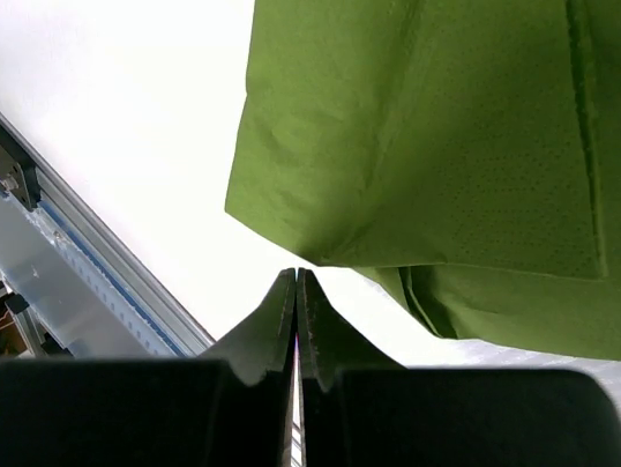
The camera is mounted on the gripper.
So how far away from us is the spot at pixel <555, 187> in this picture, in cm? Estimated at 10.0 centimetres.
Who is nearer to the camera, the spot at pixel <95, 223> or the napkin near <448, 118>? The napkin near <448, 118>.
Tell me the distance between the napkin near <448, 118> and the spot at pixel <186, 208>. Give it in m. That's roughly 0.152 metres.
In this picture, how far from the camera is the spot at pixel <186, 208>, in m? Close to 0.224 metres.
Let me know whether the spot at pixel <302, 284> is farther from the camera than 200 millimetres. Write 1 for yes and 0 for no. 0
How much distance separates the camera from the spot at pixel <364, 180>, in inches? It's roughly 5.0 inches from the lens.
